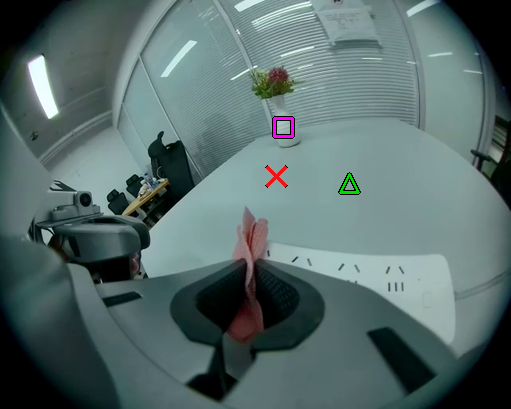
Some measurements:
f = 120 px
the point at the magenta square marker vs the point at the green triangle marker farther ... The point at the magenta square marker.
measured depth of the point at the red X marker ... 12 inches.
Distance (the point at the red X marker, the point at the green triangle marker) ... 7 inches.
